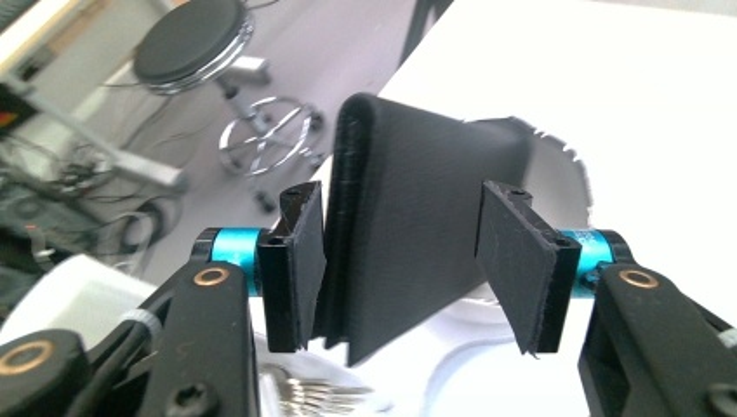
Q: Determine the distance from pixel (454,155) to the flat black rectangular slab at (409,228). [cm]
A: approx. 4 centimeters
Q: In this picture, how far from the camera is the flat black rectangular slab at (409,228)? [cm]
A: approx. 15 centimeters
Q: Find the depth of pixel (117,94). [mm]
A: approx. 1919 millimeters
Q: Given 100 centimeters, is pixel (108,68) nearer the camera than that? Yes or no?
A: no
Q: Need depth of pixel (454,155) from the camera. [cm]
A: approx. 17 centimeters
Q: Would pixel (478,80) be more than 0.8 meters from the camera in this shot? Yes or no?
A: no
